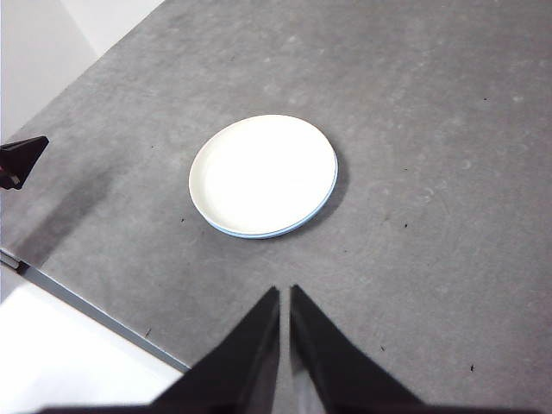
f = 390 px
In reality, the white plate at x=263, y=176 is 0.197 metres wide.
